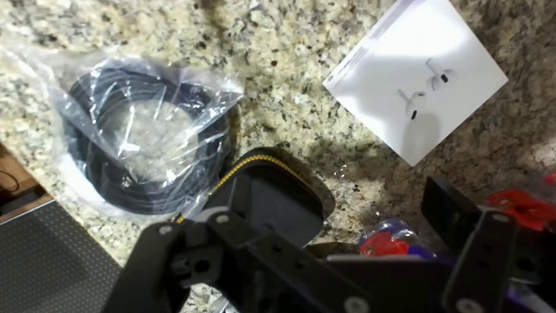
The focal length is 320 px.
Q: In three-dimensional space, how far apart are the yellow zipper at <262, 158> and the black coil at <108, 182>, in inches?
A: ~5.5 in
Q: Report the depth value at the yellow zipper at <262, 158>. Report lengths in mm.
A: ~281 mm
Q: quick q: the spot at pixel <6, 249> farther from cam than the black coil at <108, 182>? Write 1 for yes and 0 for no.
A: 1
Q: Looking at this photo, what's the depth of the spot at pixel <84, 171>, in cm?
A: ~28.3 cm
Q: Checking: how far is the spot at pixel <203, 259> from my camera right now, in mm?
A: ~113 mm
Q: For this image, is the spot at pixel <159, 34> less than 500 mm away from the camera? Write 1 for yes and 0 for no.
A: 1
